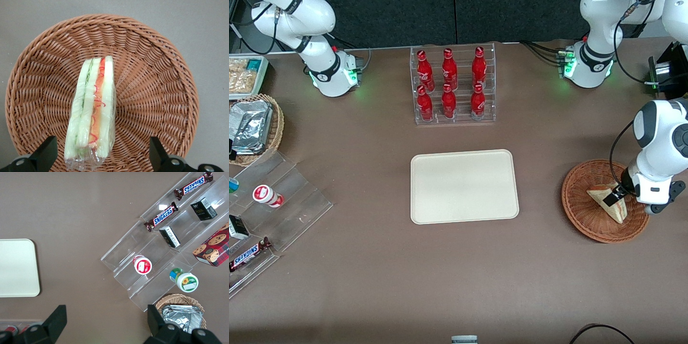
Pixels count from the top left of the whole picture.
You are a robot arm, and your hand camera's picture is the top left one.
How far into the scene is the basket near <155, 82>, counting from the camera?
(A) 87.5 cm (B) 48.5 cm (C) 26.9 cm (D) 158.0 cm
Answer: (C)
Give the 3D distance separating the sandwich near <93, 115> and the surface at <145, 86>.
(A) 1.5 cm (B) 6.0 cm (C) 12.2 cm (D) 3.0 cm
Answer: (C)
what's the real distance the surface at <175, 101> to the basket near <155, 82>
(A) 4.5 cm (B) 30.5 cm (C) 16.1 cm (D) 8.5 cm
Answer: (A)
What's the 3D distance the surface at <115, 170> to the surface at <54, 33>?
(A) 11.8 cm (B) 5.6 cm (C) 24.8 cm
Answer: (C)
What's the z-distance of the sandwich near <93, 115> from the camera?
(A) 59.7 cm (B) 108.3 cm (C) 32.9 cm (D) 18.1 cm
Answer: (D)
